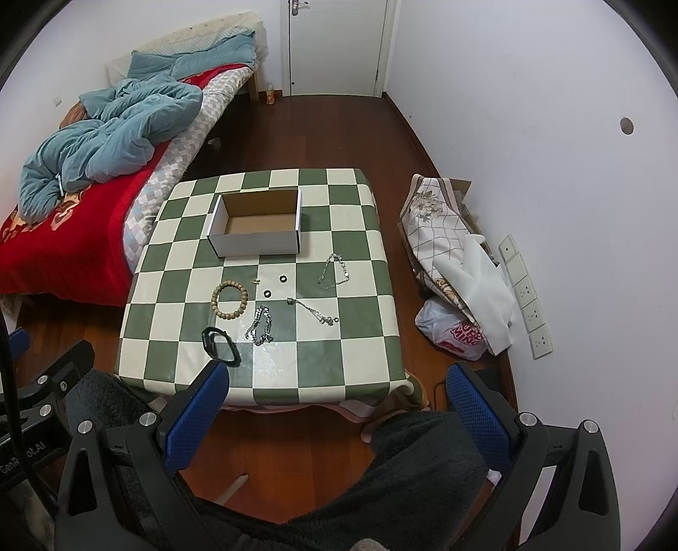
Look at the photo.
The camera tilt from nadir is 32°.
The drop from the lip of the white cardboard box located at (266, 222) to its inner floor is 6.7 cm.
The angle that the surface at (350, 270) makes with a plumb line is 90°.
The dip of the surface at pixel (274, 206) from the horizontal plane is 86°.
